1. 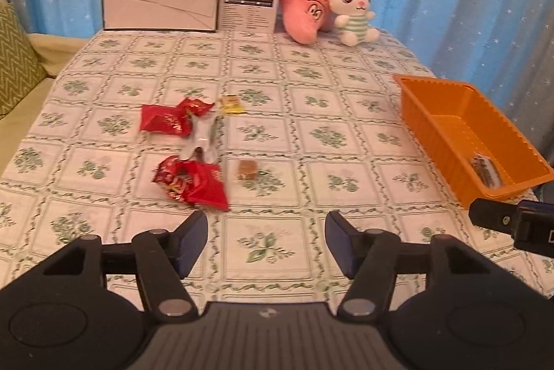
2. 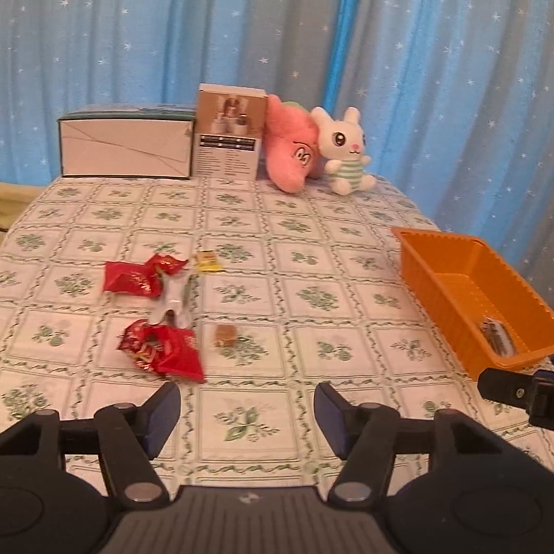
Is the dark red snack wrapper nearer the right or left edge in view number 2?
Left.

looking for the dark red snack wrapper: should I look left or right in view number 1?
Left.

